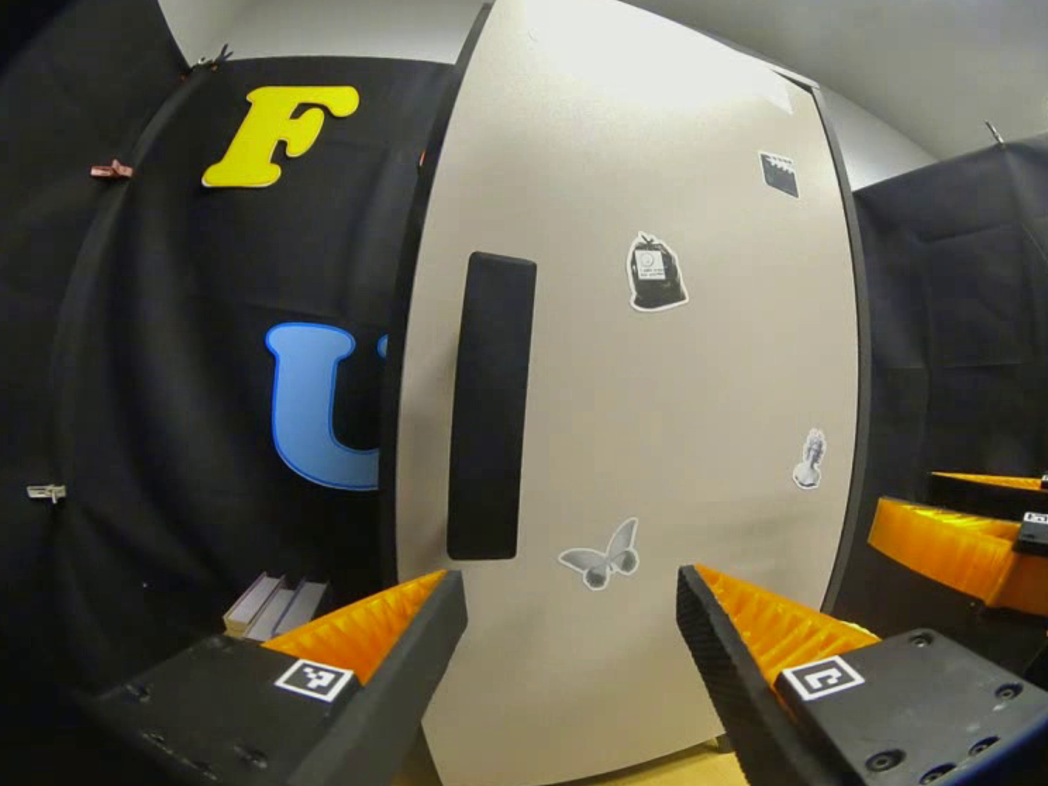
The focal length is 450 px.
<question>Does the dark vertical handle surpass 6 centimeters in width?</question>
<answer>No.</answer>
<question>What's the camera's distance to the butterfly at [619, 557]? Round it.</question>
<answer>28 centimeters.</answer>
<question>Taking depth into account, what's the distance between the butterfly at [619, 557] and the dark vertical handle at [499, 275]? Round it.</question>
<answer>23 centimeters.</answer>
